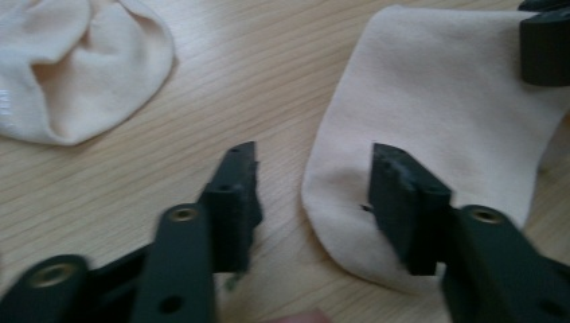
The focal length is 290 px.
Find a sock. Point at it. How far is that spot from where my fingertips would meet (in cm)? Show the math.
Where the fingertips would meet: at (311, 166), depth ≈ 11.2 cm
Sock: at (434, 97), depth ≈ 11.6 cm
Forward = object depth - fingertip depth = 11.6 - 11.2 = 0.4 cm
Right of the fingertips ≈ 5.0 cm
Down from the fingertips ≈ -2.7 cm
Straight-line distance = √(forward² + right² + down²) = √(0.4² + 5.0² + (-2.7)²) = 5.7 cm
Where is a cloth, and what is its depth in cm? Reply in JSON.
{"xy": [88, 49], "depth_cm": 13.4}
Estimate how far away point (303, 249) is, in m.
0.10
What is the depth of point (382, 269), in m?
0.10
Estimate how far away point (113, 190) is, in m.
0.11
